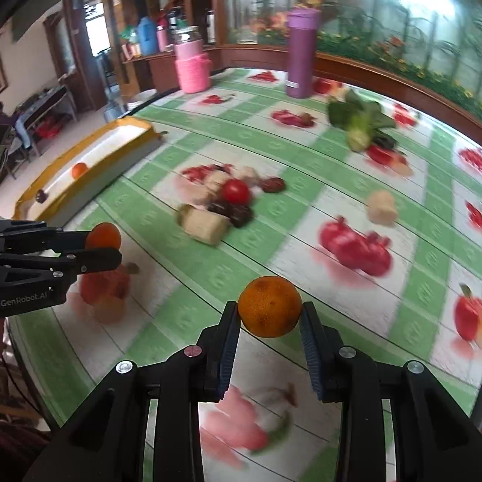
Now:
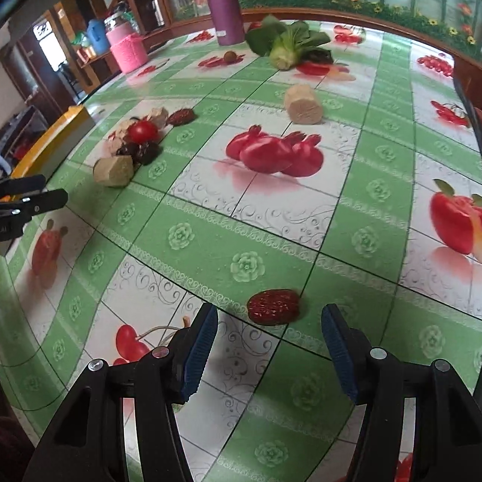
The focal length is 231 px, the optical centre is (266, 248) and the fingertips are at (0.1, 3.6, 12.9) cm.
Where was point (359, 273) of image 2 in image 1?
[406, 354]
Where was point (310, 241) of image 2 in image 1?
[381, 330]
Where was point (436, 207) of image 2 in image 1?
[458, 307]
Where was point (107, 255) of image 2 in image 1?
[201, 315]
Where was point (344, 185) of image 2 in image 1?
[404, 287]
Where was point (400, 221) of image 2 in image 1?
[434, 318]
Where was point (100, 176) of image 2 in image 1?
[195, 230]
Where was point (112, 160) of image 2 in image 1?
[210, 218]
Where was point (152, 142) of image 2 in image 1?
[247, 207]
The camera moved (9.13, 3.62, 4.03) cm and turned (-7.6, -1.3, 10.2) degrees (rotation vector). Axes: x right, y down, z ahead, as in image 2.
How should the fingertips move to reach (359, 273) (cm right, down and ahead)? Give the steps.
Match in image 1: (406, 354)
Lens distortion: too large to triangulate
Depth ≈ 14.0 cm
Right of the camera ≈ 5.9 cm
Down from the camera ≈ 1.6 cm
From the fingertips = (right, down, depth) − fingertips = (5.9, 1.6, 14.0) − (0.1, 3.6, 12.9) = (5.8, -2.0, 1.1) cm
Is that point where the fingertips would close? no
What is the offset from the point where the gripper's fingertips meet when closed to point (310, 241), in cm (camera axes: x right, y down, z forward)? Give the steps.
Match in image 1: (381, 330)
Lens distortion: too large to triangulate
Depth ≈ 15.2 cm
Right of the camera = (x − centre x) × depth ÷ focal length = (310 − 266) × 15.2 ÷ 231 = 2.9 cm
Down from the camera = (y − centre y) × depth ÷ focal length = (241 − 248) × 15.2 ÷ 231 = -0.5 cm
From the fingertips = (right, down, depth) − fingertips = (2.9, -0.5, 15.2) − (0.1, 3.6, 12.9) = (2.8, -4.1, 2.3) cm
Is that point where the fingertips would close? no
